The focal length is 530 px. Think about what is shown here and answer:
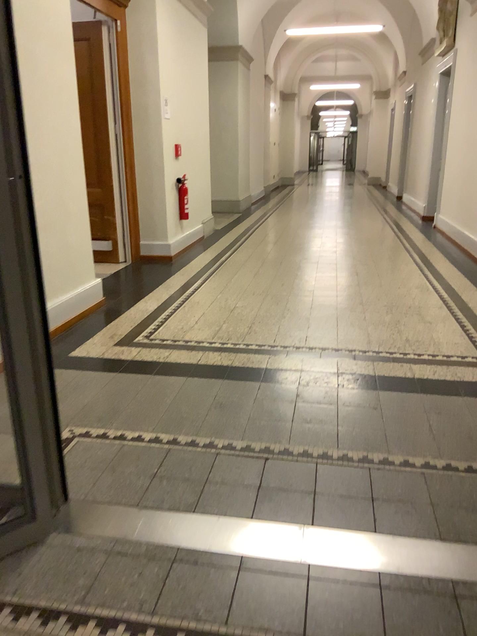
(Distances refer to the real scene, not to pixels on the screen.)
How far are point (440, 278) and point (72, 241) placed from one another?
324cm

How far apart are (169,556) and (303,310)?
8.62ft

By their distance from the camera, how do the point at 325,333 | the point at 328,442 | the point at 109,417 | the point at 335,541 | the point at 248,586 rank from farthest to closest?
the point at 325,333 > the point at 109,417 > the point at 328,442 > the point at 335,541 > the point at 248,586

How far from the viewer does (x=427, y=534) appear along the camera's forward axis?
1680 mm

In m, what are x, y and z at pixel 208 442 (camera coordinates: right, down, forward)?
(-0.12, 0.55, 2.20)

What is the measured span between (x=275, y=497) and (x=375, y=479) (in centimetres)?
39

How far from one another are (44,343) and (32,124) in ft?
7.24

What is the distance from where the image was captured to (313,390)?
2693 mm

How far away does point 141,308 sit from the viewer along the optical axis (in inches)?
160

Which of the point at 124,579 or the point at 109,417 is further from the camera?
the point at 109,417

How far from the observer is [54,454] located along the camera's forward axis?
1.69 m

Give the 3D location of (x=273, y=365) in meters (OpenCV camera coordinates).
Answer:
(0.20, 0.31, 3.01)

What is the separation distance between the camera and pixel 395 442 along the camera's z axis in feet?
7.21

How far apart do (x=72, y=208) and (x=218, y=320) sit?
1.29 metres

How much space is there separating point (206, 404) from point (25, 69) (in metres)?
2.32

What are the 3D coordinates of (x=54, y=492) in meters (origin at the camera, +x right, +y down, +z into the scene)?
(-0.59, 0.58, 1.70)

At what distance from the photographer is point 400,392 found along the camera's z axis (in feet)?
8.73

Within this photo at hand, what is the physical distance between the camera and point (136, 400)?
260 centimetres

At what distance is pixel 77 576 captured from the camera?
1506 millimetres

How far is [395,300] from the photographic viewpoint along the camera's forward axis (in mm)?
4227

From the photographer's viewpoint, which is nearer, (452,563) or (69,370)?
(452,563)

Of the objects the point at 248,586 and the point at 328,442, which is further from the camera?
the point at 328,442

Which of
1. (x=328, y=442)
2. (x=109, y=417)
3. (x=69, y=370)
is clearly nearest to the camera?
(x=328, y=442)
